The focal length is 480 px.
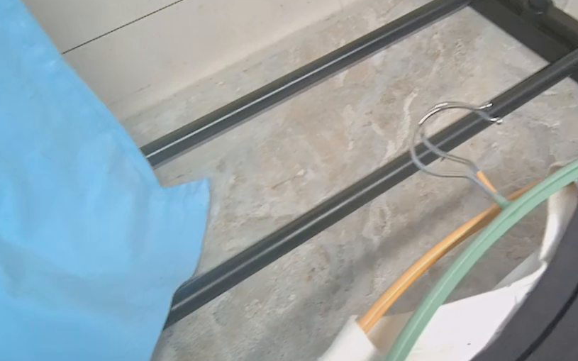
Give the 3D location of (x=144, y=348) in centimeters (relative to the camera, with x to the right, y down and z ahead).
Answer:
(-8.9, 10.4, 34.6)

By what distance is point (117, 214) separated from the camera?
0.423 metres

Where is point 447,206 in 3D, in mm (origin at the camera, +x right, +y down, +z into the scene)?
(132, 21, 383)

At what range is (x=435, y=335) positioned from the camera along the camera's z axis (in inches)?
8.32

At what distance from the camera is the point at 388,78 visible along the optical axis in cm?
49.7

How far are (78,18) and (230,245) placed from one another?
0.835ft

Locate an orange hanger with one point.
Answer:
[425, 267]

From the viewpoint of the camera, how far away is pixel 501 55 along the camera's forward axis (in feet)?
1.557

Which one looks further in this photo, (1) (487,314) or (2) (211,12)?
(2) (211,12)

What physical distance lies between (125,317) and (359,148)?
0.736ft

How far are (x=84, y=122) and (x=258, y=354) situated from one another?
209mm

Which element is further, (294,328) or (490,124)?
(490,124)

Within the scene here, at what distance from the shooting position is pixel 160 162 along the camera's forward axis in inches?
19.43

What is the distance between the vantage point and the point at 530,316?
0.645 ft

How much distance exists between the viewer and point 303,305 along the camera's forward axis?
1.209ft

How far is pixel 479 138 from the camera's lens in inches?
16.42

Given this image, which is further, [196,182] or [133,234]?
[196,182]

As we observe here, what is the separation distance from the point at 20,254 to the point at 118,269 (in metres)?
0.058
